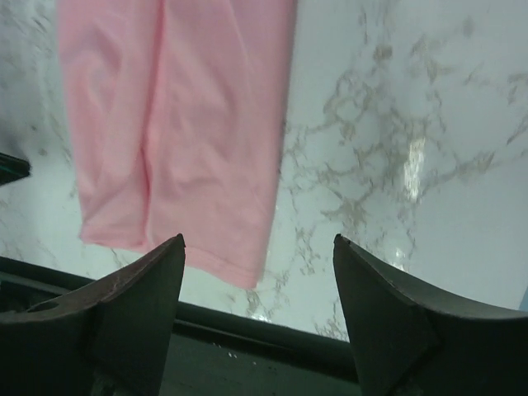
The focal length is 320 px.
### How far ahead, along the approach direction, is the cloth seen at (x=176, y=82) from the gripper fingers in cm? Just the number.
16.6

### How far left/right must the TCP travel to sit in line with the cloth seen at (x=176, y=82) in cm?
left: 6.8

